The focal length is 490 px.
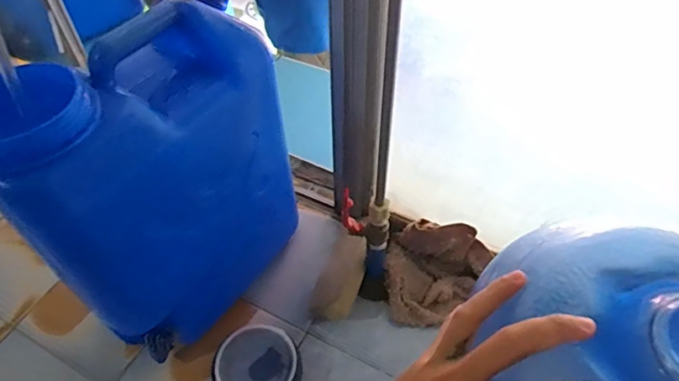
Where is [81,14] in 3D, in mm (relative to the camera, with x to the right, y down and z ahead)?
(-593, -404, 1093)

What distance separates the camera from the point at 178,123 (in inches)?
19.54

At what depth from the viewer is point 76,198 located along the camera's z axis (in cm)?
42.9

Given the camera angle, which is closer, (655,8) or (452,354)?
(452,354)

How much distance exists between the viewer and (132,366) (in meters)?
0.68

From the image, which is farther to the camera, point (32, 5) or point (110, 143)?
point (32, 5)

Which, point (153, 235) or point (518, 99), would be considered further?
point (518, 99)

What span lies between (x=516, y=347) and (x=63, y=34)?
95.2 cm

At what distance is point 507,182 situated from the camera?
26.12 inches

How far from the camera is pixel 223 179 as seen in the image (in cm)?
55.9

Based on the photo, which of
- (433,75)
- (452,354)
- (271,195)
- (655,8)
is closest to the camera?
(452,354)

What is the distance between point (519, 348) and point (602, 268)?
3.52 inches

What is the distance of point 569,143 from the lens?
607 millimetres

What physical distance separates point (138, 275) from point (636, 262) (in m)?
0.47

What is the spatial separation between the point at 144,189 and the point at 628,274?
16.37 inches

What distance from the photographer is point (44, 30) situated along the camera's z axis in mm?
1100

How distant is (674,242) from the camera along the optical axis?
1.125 feet

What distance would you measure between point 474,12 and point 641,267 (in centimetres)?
33.2

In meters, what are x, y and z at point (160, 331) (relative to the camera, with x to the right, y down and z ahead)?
(-0.234, 0.184, 0.630)

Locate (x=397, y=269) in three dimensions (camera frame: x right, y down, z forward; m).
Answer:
(0.087, 0.119, 0.729)

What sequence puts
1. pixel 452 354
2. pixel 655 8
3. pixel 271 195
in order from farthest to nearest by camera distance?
pixel 271 195 → pixel 655 8 → pixel 452 354

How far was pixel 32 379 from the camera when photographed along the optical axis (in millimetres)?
657

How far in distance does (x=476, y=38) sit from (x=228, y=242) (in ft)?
1.27
